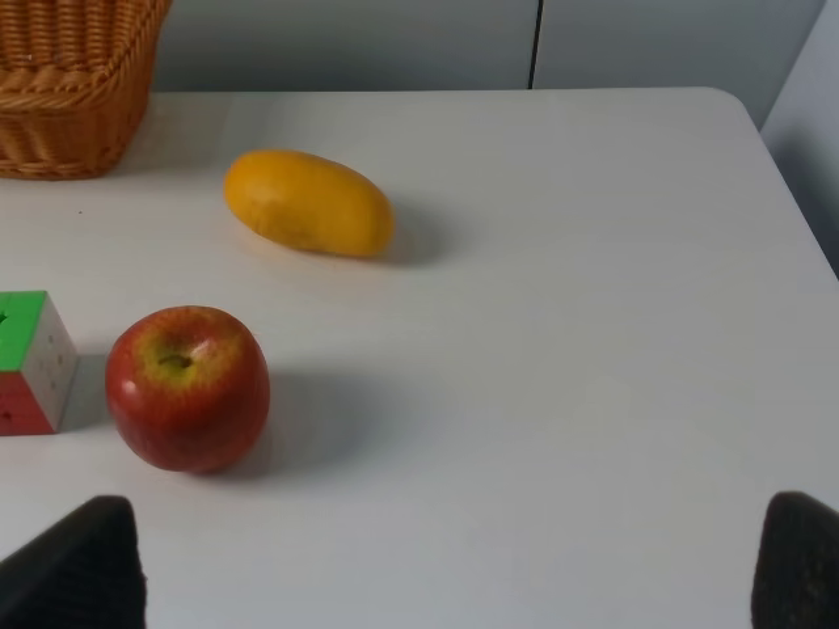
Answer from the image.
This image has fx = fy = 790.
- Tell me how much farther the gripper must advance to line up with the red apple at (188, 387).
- ~23.1 centimetres.
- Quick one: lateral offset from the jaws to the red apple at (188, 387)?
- Left 11.0 centimetres.
